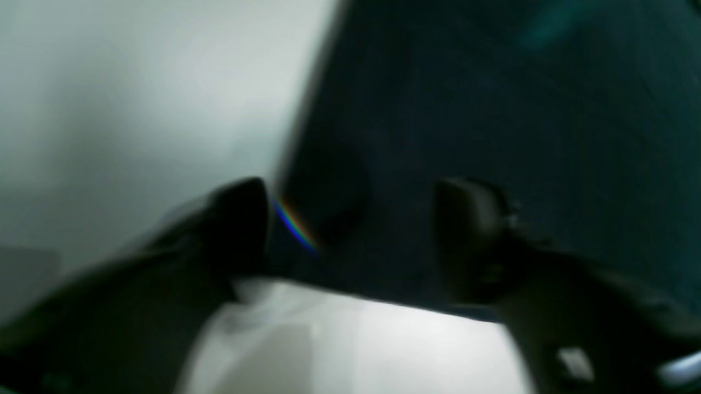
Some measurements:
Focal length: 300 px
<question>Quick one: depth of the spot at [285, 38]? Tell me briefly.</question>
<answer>The scene depth at the spot at [285, 38] is 12.3 centimeters.</answer>
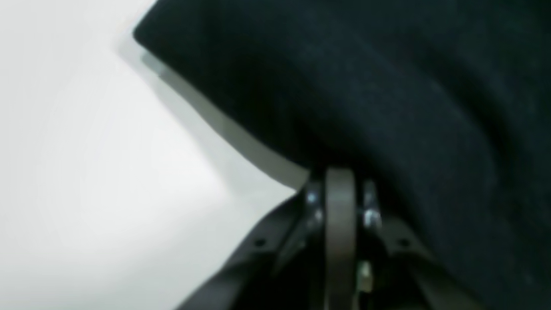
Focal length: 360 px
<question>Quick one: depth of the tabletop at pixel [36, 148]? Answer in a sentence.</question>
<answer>The scene depth at the tabletop at pixel [36, 148] is 14.3 centimeters.</answer>
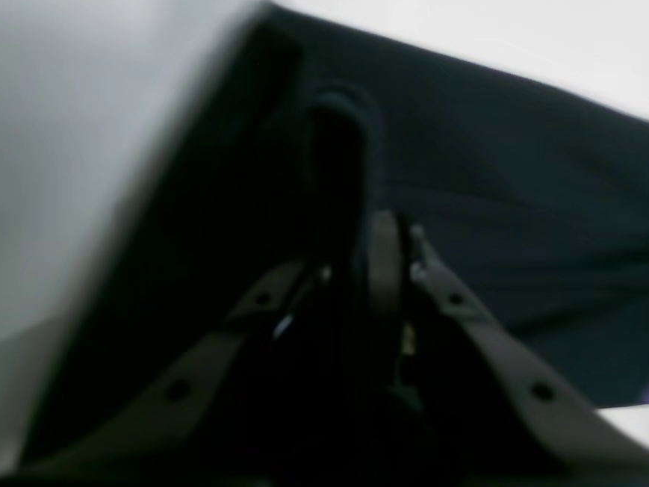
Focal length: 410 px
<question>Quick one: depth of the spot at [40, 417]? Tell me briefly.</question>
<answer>The scene depth at the spot at [40, 417] is 15.5 centimeters.</answer>
